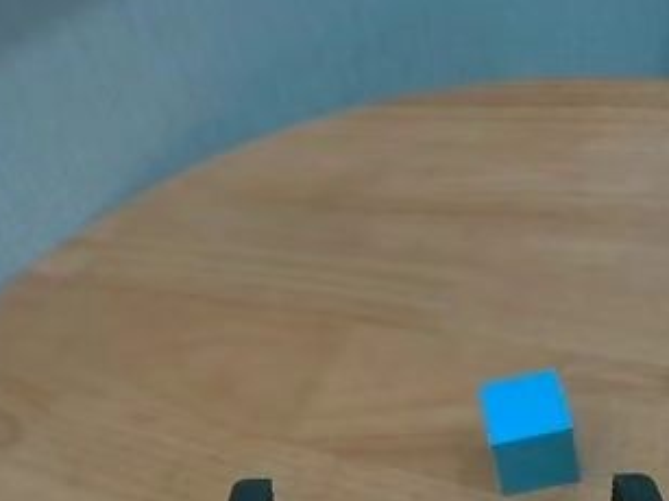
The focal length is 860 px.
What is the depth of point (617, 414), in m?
0.335
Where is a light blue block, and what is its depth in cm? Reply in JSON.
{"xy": [521, 406], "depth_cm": 31.1}
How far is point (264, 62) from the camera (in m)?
0.631
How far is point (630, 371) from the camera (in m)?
0.350
